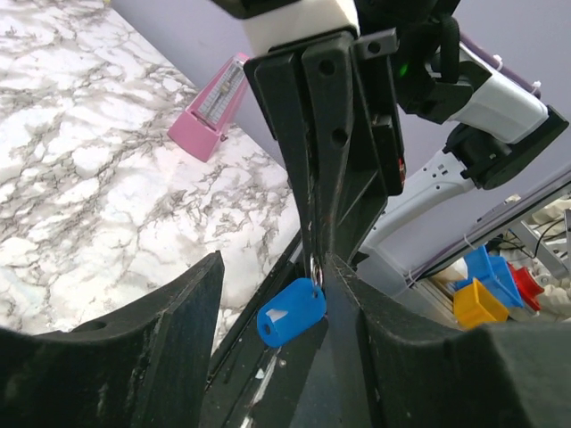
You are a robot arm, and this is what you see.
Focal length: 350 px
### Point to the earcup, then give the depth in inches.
The camera can't see the earcup from here.

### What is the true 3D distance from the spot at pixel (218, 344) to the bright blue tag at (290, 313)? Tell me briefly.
Roughly 14.0 inches in a straight line.

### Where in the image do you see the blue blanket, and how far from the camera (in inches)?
I don't see any blue blanket in this image.

